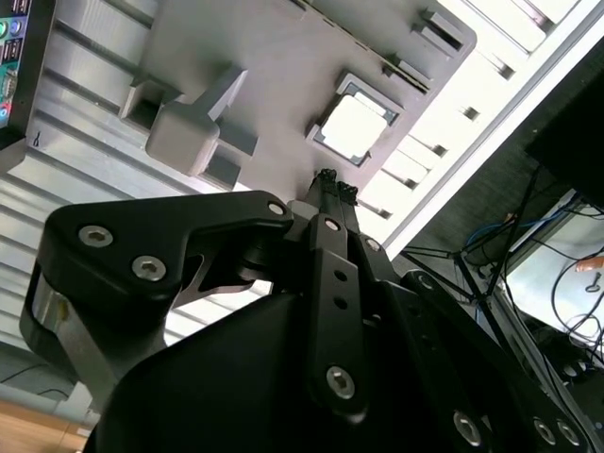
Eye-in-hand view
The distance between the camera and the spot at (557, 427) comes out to 3.2 inches.
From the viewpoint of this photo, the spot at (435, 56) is 11.3 inches away.
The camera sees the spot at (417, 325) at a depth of 3.5 inches.
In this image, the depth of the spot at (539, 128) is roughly 46.5 inches.
